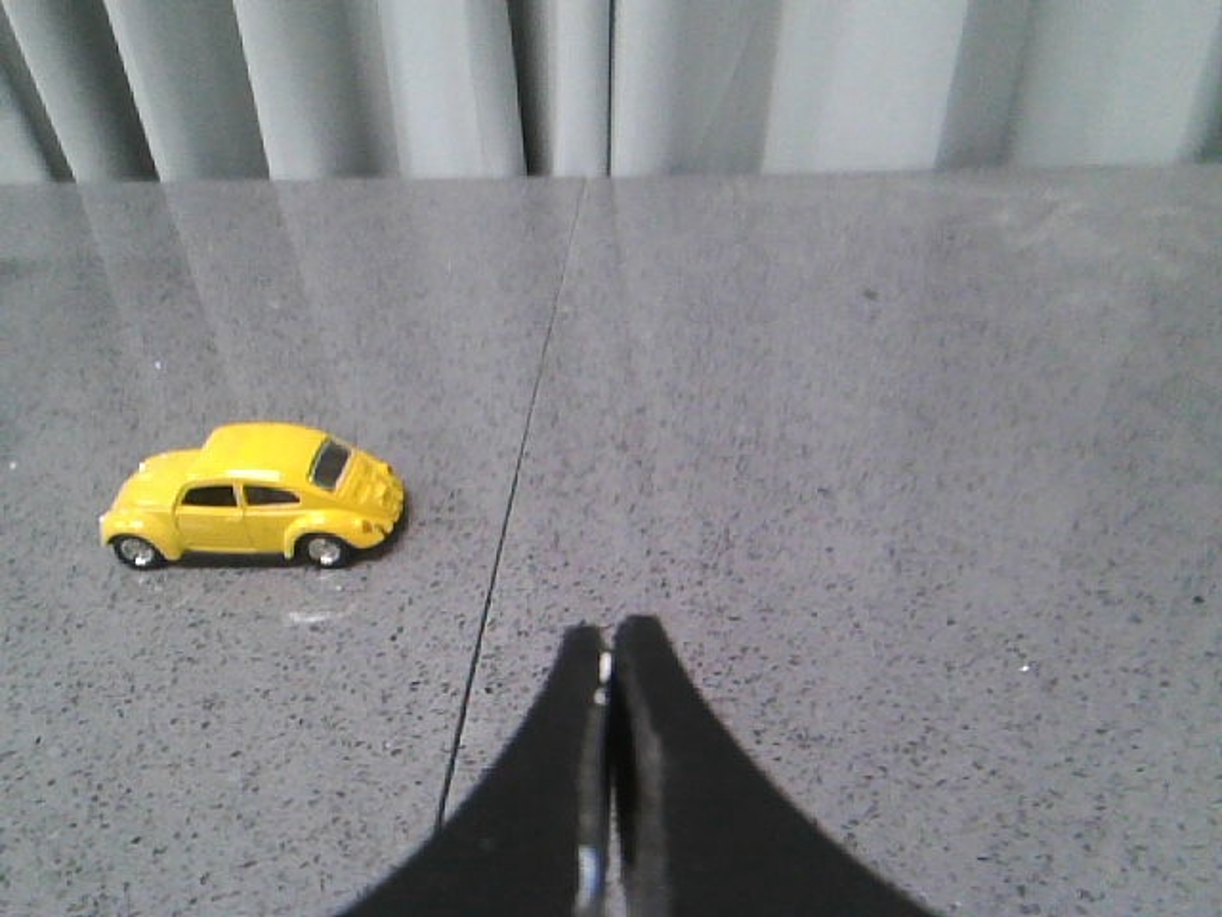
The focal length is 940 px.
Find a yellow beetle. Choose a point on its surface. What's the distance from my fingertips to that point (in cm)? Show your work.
Where the fingertips would meet: pixel (629, 694), depth ≈ 11.7 cm
Yellow beetle: pixel (270, 488), depth ≈ 32.9 cm
Forward = object depth − fingertip depth = 32.9 − 11.7 = 21.2 cm
Right of the fingertips ≈ -12.0 cm
Down from the fingertips ≈ -1.4 cm
Distance = √(forward² + right² + down²) = √(21.2² + (-12.0)² + (-1.4)²) = 24.4 cm
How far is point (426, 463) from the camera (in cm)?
39.1
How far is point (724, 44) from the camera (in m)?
0.641
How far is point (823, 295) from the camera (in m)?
0.501
